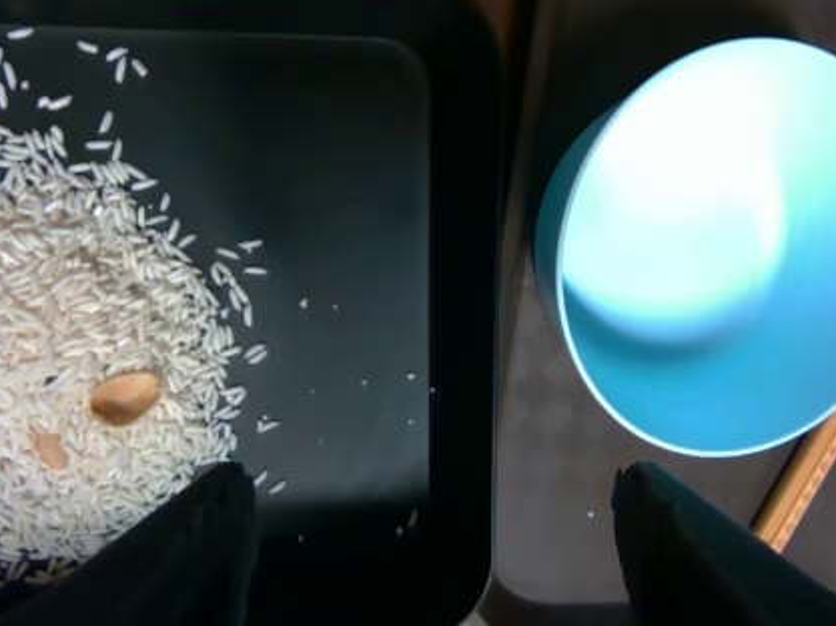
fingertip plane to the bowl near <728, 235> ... 5.6 in.
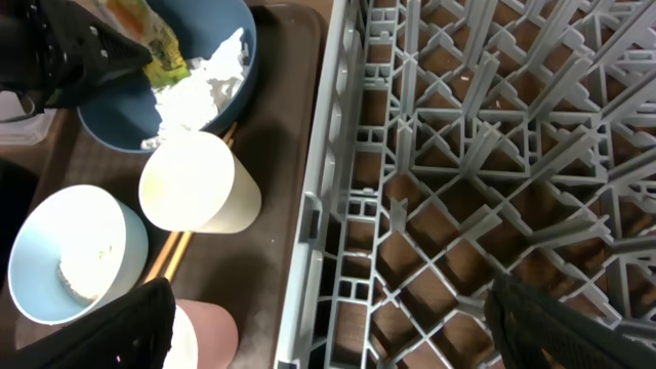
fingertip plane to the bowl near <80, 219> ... 8.0 in.
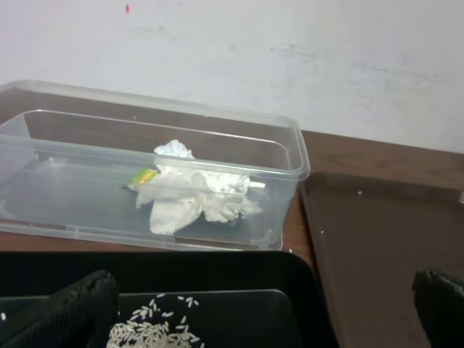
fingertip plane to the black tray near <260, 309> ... 4.7 in.
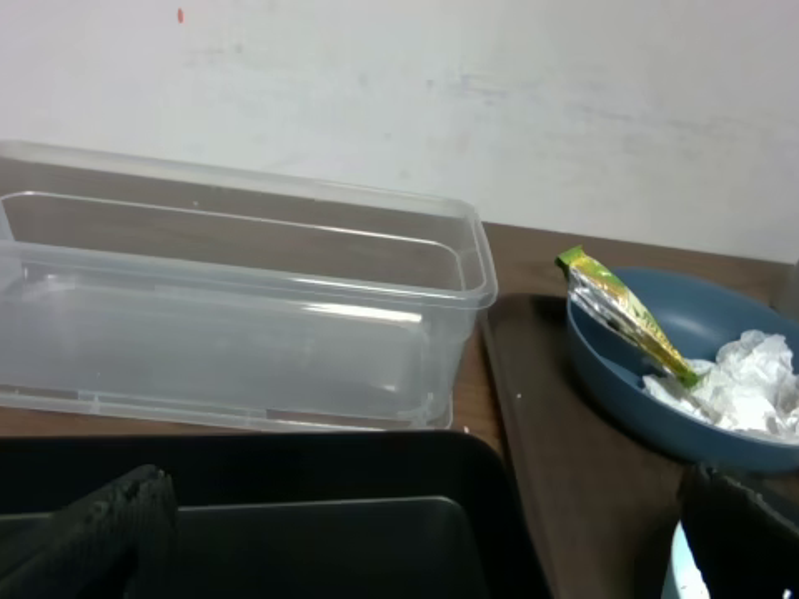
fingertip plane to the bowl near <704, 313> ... 13.0 in.
